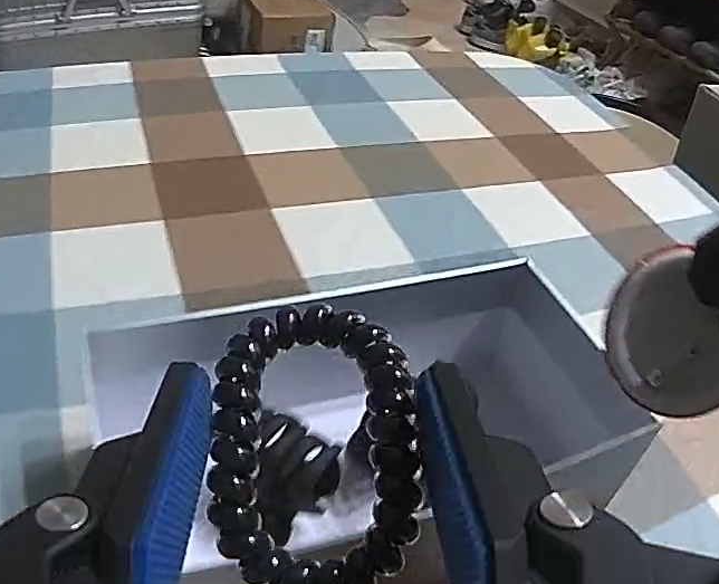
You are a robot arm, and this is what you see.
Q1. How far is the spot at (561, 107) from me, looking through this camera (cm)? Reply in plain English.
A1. Somewhere near 57 centimeters.

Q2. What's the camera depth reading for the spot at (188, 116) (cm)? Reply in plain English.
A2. Maybe 47 centimeters.

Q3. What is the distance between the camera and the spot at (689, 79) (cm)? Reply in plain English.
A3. About 154 centimeters from the camera.

